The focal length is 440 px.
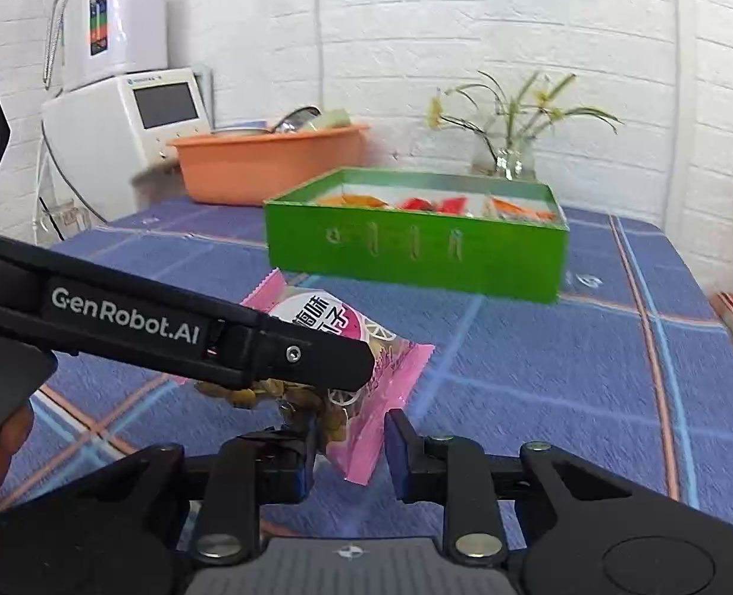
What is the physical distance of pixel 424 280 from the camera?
391 mm

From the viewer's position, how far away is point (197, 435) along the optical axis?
226mm

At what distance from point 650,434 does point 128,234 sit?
2.161 feet

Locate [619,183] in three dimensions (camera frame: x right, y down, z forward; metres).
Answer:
(0.430, -0.194, 0.649)

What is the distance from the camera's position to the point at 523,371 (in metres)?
0.278

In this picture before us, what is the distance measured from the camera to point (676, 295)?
0.382m

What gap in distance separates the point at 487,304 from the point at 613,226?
38.4 cm

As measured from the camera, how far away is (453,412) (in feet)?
0.802

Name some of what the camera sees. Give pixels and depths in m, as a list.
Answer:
- basin [268, 163]: 0.621 m
- green box [414, 246]: 0.379 m

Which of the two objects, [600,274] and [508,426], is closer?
[508,426]

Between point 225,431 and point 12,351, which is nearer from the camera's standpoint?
point 12,351

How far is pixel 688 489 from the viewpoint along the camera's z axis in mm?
172

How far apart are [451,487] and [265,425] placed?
17.9cm

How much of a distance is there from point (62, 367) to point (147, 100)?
71.6cm

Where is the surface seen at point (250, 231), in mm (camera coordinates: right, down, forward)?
(-152, -87, 565)

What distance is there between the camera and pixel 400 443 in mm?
103

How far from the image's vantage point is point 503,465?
0.087 metres
